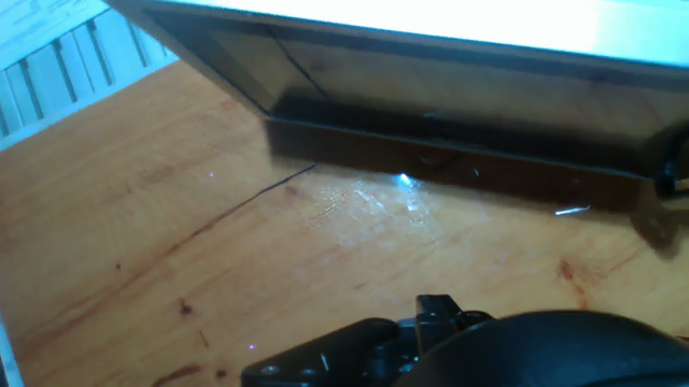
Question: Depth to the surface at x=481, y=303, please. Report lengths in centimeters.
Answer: 45.4

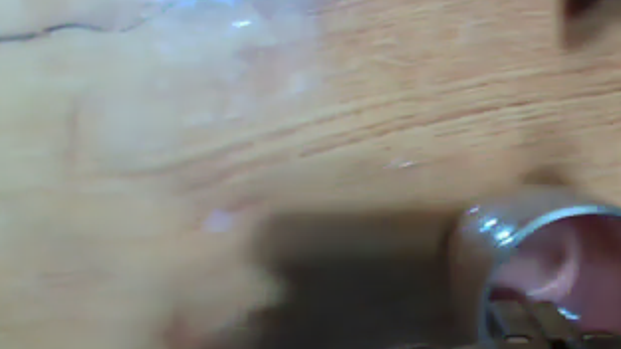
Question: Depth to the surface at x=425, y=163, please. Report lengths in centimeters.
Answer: 40.9

